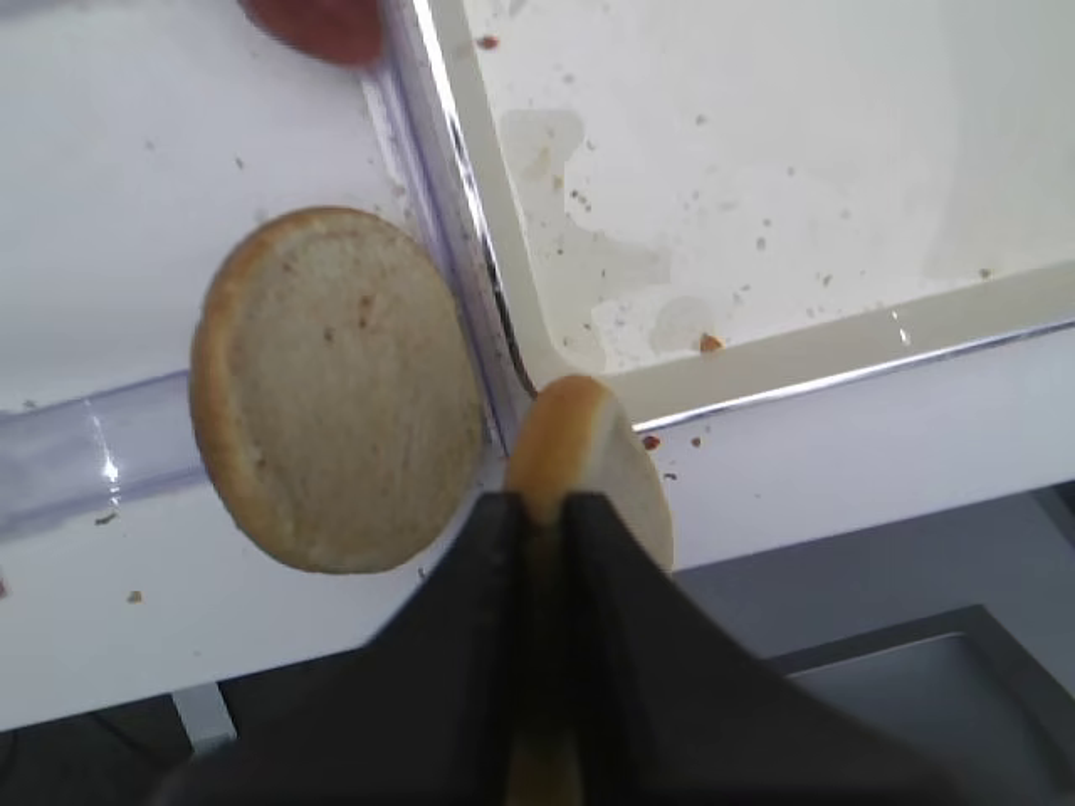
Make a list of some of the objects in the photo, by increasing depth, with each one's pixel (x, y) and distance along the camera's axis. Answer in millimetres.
1. bread roll half: [335, 398]; 187 mm
2. white tray: [141, 140]; 228 mm
3. clear plastic tray: [143, 141]; 228 mm
4. white tray: [691, 207]; 236 mm

